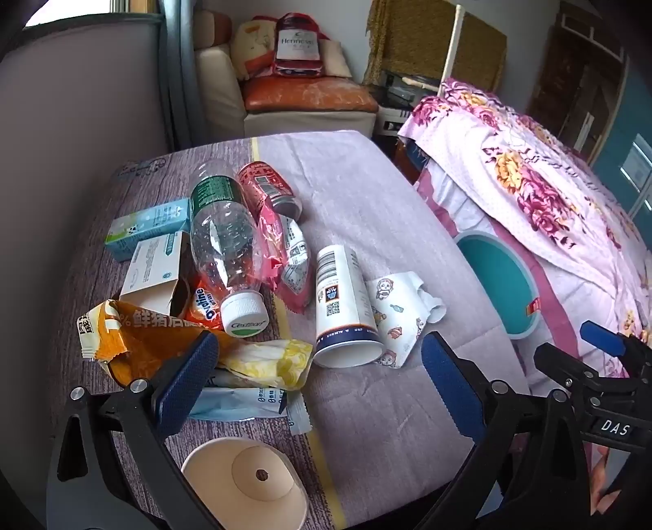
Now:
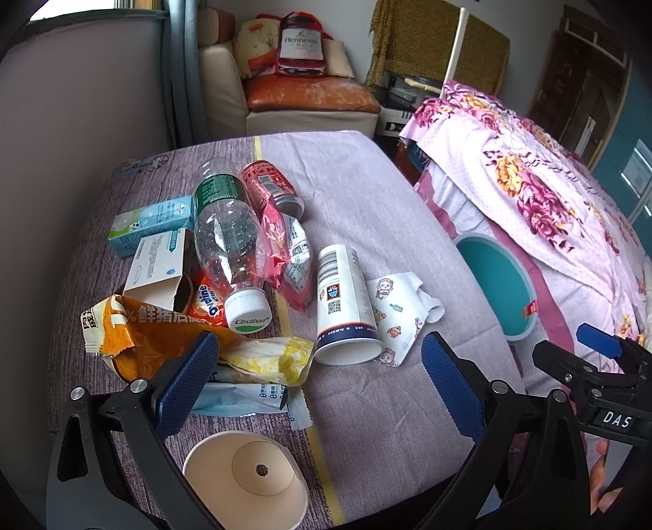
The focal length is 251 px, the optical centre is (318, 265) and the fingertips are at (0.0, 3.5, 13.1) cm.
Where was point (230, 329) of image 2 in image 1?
[227, 333]
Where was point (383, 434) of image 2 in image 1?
[386, 438]
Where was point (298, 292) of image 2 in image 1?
[297, 294]
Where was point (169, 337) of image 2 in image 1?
[165, 342]
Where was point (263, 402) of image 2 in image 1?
[261, 406]
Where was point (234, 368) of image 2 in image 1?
[232, 372]
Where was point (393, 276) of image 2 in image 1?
[393, 276]
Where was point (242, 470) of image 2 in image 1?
[242, 475]
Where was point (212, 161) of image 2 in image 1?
[209, 162]
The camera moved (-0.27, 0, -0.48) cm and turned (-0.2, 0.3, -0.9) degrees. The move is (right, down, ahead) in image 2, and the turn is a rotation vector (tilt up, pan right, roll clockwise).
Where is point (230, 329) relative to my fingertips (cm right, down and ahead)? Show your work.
Match in image 1: (227, 333)
Lens distortion: small
Corrected for the turn = (227, 333) rotated by (0.2, -0.3, 0.9) degrees = (225, 331)
Parallax in x = 225 - 230 = -5 px, too small to triangulate
Depth ≈ 17.7 cm
Right of the camera ≈ -6.7 cm
Down from the camera ≈ 4.8 cm
Offset = (right, down, depth) - fingertips = (-6.7, 4.8, 17.7) - (0.0, 3.5, 13.1) = (-6.7, 1.3, 4.6) cm
Is that point where the fingertips would close? no
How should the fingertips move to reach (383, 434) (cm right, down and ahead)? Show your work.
Match in image 1: (386, 438)
Lens distortion: too large to triangulate
Depth ≈ 18.2 cm
Right of the camera ≈ 5.8 cm
Down from the camera ≈ 15.2 cm
Offset = (right, down, depth) - fingertips = (5.8, 15.2, 18.2) - (0.0, 3.5, 13.1) = (5.8, 11.7, 5.1) cm
Is that point where the fingertips would close? no
